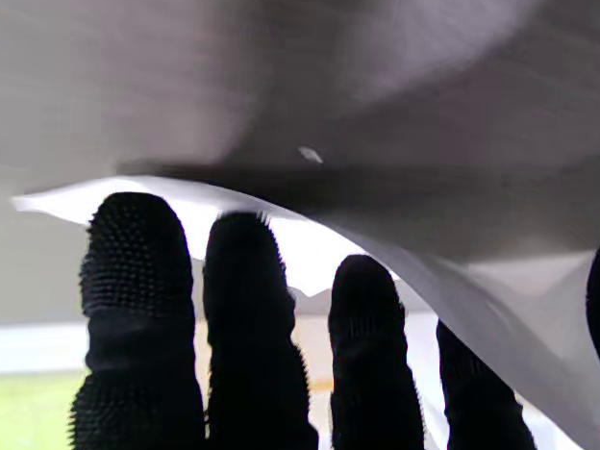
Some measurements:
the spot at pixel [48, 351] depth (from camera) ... 43 centimeters
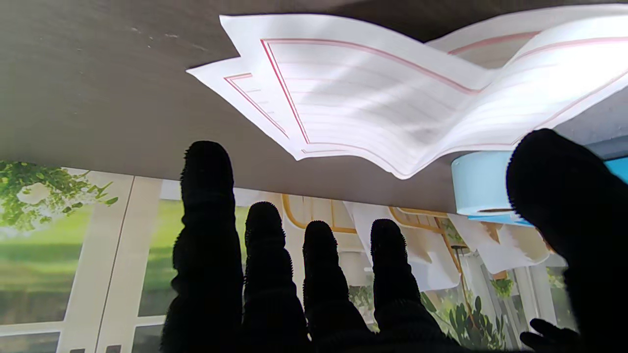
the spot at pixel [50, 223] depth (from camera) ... 38 centimeters
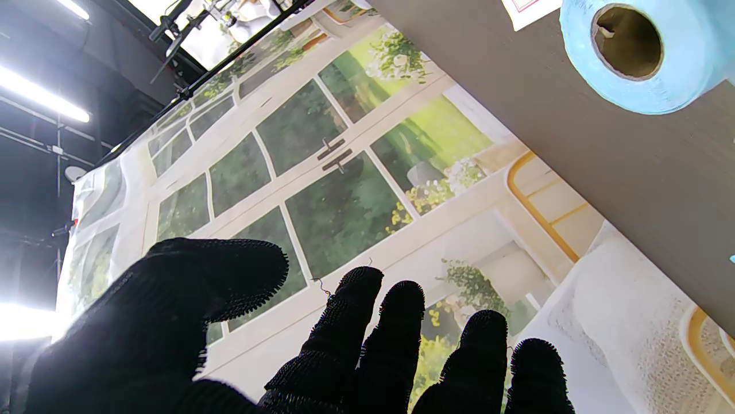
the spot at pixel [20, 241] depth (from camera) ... 228 centimeters
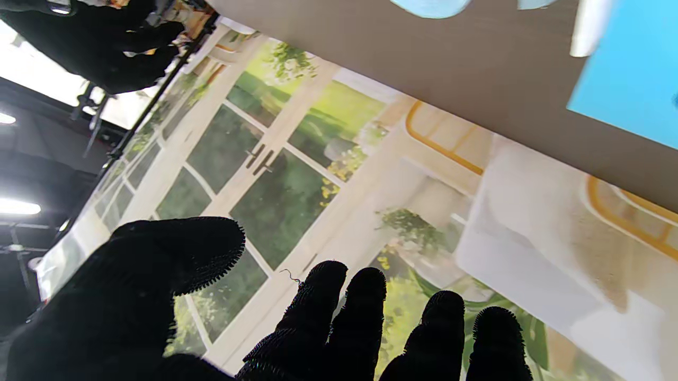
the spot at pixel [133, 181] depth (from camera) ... 91 centimeters
